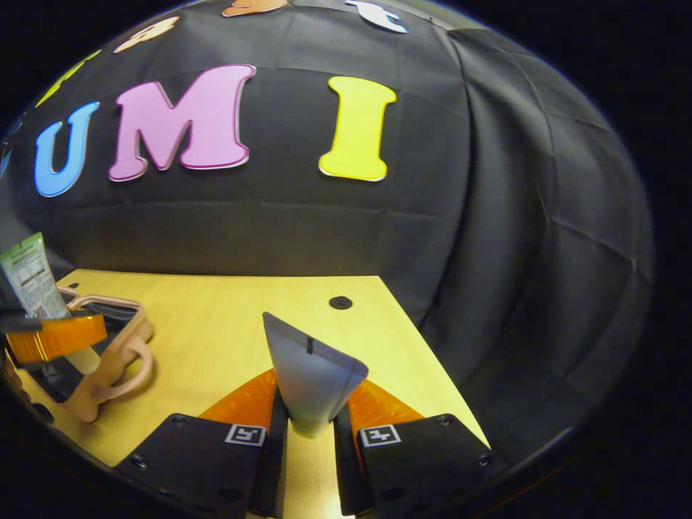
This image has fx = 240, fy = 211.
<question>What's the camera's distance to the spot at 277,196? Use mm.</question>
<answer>About 490 millimetres.</answer>
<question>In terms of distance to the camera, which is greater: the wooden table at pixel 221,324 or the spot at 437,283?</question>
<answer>The spot at 437,283.</answer>
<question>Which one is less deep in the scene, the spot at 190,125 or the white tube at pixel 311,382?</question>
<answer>That would be the white tube at pixel 311,382.</answer>
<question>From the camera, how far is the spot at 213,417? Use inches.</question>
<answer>Maybe 2.4 inches.</answer>
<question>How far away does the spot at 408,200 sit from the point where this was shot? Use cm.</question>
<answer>The camera is 58.5 centimetres from the spot at 408,200.</answer>
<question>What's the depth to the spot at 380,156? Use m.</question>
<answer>0.505 metres.</answer>
